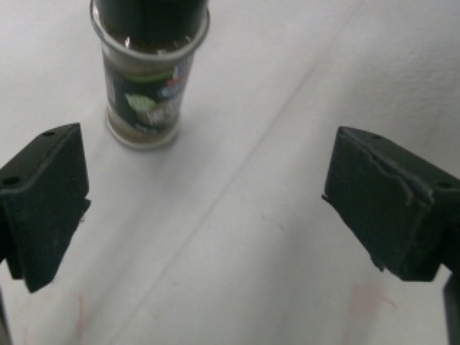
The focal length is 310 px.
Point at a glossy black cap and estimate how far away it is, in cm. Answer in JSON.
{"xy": [153, 20], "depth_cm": 9.4}
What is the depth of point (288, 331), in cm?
15.0
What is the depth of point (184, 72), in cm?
12.6
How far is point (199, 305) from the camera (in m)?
0.15
